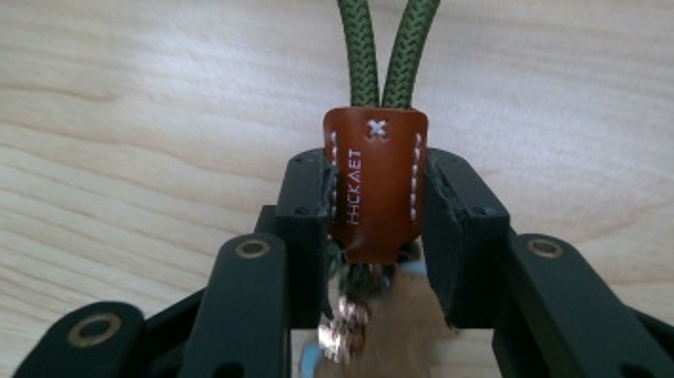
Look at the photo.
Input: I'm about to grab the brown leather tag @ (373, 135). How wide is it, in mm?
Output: roughly 17 millimeters
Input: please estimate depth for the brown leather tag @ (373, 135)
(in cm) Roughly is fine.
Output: roughly 8 centimeters
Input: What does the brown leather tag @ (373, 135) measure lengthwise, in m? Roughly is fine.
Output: roughly 0.03 meters
